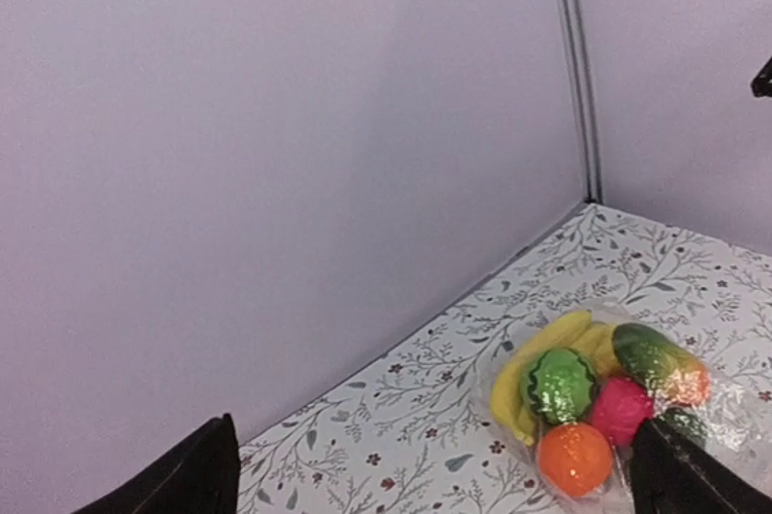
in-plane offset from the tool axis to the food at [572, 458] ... right: 12 centimeters; down: 27 centimeters
